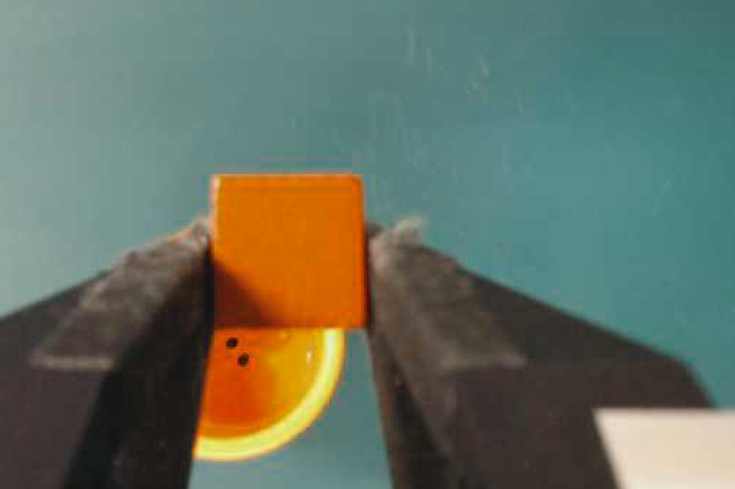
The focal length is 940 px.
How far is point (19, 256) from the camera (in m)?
0.294
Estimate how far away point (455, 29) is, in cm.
31.3
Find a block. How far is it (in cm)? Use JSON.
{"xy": [288, 232], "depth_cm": 14.1}
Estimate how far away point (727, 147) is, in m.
0.310
